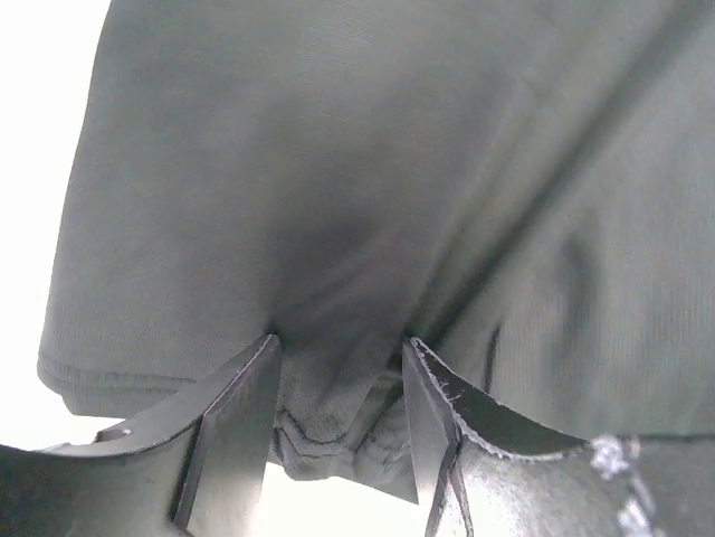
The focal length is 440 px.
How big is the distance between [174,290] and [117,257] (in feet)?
0.061

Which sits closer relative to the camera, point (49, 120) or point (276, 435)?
point (49, 120)

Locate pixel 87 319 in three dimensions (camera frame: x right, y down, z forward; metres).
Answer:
(-0.084, 0.014, 0.131)

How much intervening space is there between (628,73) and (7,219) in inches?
7.75

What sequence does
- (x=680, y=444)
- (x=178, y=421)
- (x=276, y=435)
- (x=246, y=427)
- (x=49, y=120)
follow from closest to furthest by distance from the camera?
(x=680, y=444) → (x=178, y=421) → (x=246, y=427) → (x=49, y=120) → (x=276, y=435)

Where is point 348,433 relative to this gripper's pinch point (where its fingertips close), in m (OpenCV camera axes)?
(0.002, 0.033, 0.007)

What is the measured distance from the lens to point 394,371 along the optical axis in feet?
0.491

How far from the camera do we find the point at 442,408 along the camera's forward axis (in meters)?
0.085

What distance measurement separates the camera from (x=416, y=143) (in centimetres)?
13.0

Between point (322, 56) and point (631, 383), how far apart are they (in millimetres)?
147

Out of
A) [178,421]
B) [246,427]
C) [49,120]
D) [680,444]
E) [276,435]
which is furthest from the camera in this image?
[276,435]

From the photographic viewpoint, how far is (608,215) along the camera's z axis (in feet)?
0.458

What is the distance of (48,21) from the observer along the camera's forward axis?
0.371 ft

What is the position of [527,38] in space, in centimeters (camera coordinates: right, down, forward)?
(4.7, -6.7, 12.4)

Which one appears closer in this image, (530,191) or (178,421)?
(178,421)

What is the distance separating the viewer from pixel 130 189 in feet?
0.415

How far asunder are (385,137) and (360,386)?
8.1 centimetres

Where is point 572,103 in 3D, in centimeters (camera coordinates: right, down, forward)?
(6.3, -5.1, 13.0)

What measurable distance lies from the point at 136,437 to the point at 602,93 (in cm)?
14.7

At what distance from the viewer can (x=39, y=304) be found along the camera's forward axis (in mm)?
150

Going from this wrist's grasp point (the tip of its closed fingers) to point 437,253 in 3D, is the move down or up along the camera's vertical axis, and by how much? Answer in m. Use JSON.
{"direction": "up", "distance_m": 0.030}

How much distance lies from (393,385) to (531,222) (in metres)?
0.072

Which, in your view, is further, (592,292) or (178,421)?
(592,292)

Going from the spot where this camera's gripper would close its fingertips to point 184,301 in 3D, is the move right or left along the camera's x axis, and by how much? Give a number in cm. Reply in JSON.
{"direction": "left", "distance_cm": 4.9}

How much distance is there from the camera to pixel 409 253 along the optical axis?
5.44 inches

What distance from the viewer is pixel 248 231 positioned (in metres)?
0.135

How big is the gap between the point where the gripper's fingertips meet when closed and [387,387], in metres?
0.023
